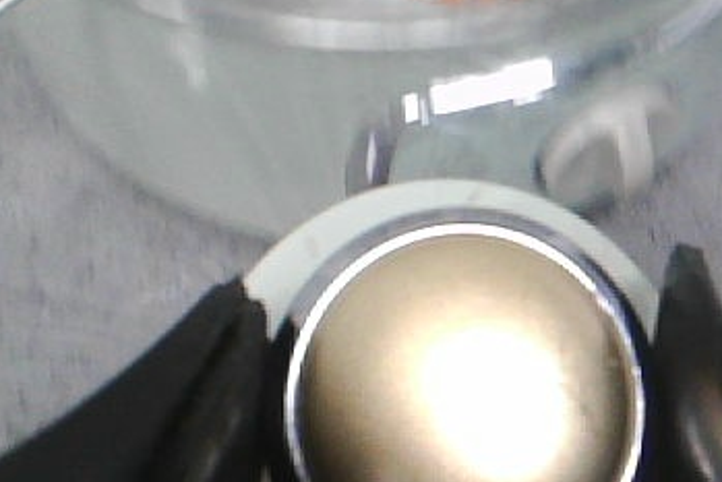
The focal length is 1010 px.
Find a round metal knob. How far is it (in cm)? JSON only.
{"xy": [468, 406], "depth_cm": 10.7}
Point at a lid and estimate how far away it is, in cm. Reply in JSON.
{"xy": [17, 102], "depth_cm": 35.0}
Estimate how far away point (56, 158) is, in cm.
34.0
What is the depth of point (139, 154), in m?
0.286
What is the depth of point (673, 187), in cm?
34.8
